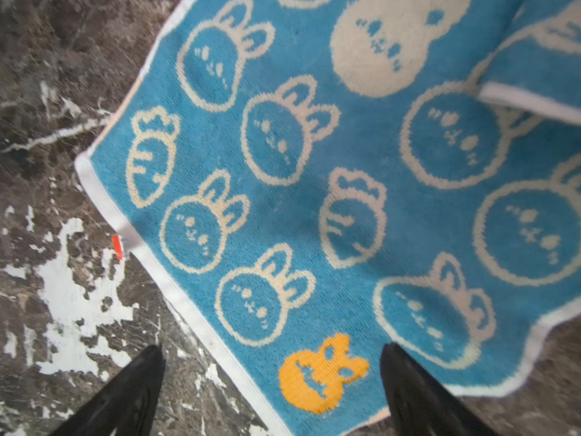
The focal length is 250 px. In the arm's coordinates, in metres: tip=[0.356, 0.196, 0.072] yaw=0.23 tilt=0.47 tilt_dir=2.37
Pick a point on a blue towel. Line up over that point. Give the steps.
Blue towel: pixel (338, 209)
Going straight down, the gripper lands at: (294, 296)
Error right in the image ≈ 0.026 m
Error up in the image ≈ 0.051 m
Image right, in the arm's axes = (cos(yaw), sin(yaw)) = (cos(0.23), sin(0.23)) = (0.974, 0.228)
Image up, in the arm's axes = (-sin(yaw), cos(yaw)) = (-0.228, 0.974)
Move = error right · image right + error up · image up = 0.026 · (0.974, 0.228) + 0.051 · (-0.228, 0.974) = (0.014, 0.056) m
New position = tip + move = (0.356, 0.196) + (0.014, 0.056) = (0.370, 0.252) m
Distance to move = √(0.014² + 0.056²) = 0.058 m
Lined up already (within 0.02 m)? 0.058 ≥ 0.02, so no
